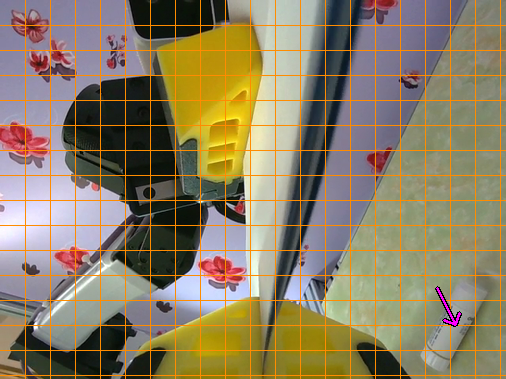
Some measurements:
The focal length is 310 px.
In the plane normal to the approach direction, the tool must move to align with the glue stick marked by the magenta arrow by 20.2 cm right and 18.3 cm down.
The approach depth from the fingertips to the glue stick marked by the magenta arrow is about 15.6 cm.
